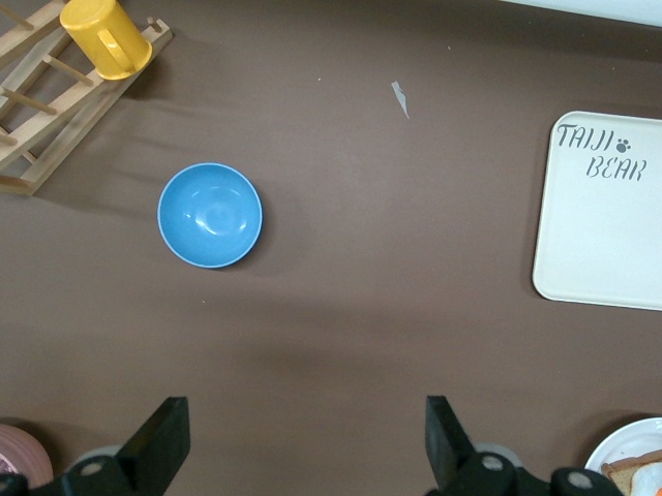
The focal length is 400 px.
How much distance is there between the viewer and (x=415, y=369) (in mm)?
579

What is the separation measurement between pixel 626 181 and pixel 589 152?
6.7 centimetres

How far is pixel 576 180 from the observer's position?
1.842 feet

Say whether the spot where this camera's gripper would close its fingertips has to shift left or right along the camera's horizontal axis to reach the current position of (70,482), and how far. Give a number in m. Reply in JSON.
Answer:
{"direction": "left", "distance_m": 0.055}

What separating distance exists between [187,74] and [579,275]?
62.2cm

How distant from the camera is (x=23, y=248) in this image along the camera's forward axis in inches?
22.39

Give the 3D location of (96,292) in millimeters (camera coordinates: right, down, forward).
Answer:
(-342, 58, 573)

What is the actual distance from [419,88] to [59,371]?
0.66 metres

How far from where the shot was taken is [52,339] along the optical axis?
57.7 centimetres

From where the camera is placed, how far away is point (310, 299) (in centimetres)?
57.3

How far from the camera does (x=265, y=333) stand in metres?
0.58

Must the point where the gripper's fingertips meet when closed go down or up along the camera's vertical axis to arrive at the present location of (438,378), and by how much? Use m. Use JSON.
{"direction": "down", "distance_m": 0.121}

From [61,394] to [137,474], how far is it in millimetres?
599

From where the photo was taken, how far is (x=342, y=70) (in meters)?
0.55

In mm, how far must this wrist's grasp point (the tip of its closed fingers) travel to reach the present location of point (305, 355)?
424

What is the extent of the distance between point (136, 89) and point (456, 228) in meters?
0.49

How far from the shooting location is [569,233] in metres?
0.56

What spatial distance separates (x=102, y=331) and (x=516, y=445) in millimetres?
628

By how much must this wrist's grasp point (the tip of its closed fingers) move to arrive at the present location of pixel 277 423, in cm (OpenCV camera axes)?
(-7.2, 18.7, 42.0)

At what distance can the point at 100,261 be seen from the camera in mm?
570

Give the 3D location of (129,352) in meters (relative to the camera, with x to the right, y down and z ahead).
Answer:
(-0.297, 0.146, 0.578)

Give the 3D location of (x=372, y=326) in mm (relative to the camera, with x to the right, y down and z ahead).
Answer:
(55, 105, 575)
